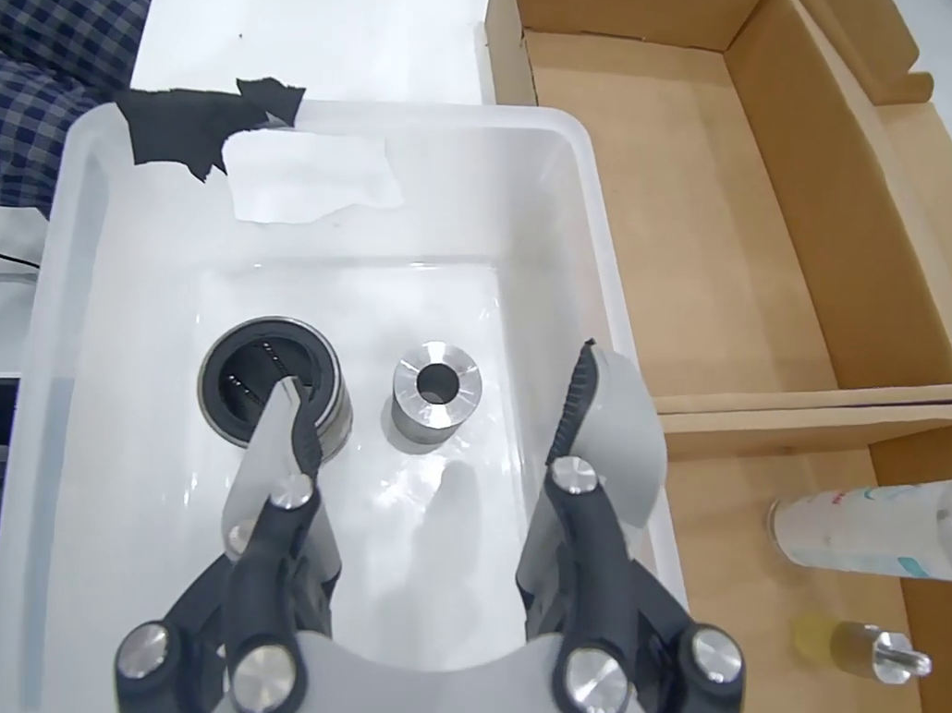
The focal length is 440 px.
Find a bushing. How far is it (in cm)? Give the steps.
Location: (423, 431)
Edges: (399, 361), (464, 422)
Apparent size = sqrt((464 - 399)**2 + (422 - 361)**2) = 89 px
Real size ~ 3.8 cm
Distance from the camera = focal length * real size / apparent size = 440 * 3.8 / 89 = 18.8 cm
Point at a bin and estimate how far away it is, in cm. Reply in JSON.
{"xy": [52, 295], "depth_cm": 13.7}
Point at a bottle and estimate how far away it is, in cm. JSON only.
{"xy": [892, 534], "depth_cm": 17.1}
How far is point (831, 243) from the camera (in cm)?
27.1
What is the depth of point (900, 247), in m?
0.231
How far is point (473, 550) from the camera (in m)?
0.222
